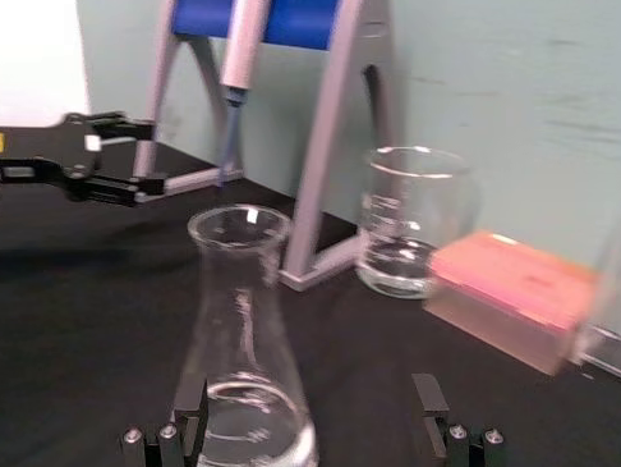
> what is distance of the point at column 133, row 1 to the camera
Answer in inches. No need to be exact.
About 32 inches.
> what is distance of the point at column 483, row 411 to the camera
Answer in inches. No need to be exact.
About 13 inches.
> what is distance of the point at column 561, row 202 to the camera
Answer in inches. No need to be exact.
About 17 inches.
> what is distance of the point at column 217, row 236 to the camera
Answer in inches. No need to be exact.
About 9 inches.
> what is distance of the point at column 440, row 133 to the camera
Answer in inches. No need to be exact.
About 19 inches.
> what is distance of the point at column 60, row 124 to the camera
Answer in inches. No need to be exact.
About 16 inches.
